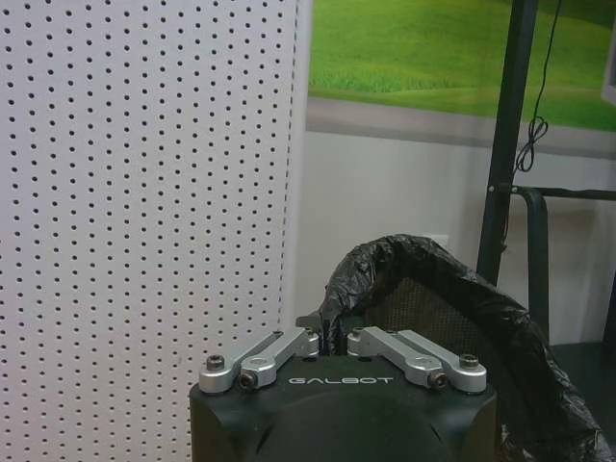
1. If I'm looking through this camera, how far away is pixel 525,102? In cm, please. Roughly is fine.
Looks like 109 centimetres.
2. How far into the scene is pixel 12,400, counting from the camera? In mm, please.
Depth: 404 millimetres.
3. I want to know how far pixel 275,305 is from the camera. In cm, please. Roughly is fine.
It's 46 centimetres away.
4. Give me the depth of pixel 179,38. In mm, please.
Maybe 389 millimetres.
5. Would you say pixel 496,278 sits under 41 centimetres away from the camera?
No.
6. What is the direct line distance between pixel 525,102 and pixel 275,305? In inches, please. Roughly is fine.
They're about 41 inches apart.
